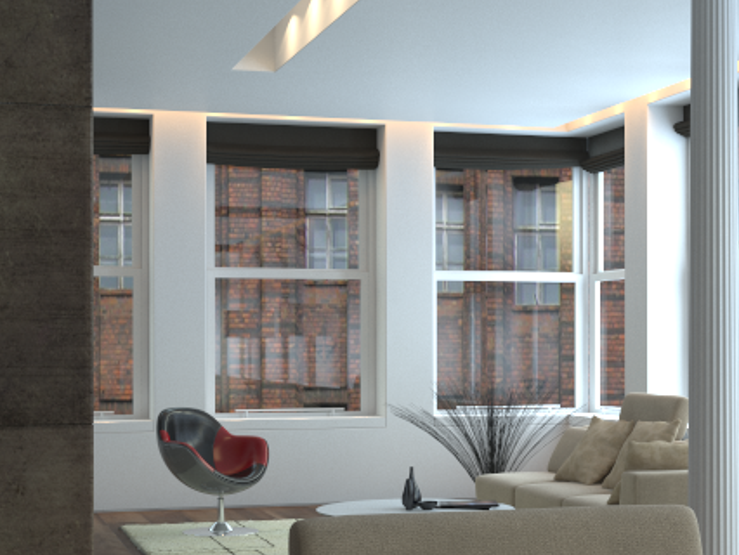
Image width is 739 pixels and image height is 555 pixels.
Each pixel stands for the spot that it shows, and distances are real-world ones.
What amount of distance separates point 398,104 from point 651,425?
3468mm

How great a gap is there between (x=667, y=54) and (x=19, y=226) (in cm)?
538

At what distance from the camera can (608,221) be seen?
41.8ft

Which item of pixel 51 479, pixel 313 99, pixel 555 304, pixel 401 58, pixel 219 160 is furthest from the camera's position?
pixel 555 304

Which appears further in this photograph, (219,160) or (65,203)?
(219,160)

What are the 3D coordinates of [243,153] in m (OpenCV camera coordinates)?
(-0.98, -0.96, 12.13)

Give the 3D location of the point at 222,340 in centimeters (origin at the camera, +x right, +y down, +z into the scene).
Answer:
(-115, 50, 1219)

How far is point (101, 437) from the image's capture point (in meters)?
11.6

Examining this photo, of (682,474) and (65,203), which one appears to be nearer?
(65,203)

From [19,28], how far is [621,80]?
19.6ft

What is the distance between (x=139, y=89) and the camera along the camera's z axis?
10646mm

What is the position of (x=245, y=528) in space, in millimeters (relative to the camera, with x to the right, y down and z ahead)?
(-826, 1675, 10261)

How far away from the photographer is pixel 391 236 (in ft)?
40.1

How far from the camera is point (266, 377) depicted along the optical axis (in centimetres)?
1226

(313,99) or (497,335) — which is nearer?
(313,99)

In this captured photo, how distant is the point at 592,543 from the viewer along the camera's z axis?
2815mm

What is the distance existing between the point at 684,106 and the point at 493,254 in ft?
7.54

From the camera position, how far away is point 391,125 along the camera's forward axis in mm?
12268

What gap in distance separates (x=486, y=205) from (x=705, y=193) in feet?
25.1

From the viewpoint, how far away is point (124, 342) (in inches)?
472

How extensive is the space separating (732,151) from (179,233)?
714cm

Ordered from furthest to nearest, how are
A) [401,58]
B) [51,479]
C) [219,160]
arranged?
[219,160] → [401,58] → [51,479]

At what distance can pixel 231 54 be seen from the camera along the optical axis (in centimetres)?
936
